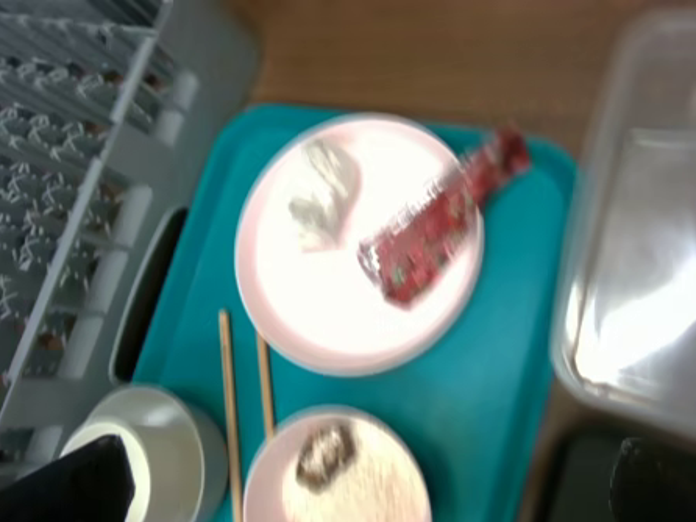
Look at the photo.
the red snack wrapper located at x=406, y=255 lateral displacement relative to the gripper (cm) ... right: 2.3
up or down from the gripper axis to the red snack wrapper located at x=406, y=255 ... down
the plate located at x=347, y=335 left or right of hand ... left
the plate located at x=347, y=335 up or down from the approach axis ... down
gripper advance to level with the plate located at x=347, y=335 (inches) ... 9.5
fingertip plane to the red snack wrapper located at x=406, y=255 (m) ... 0.233
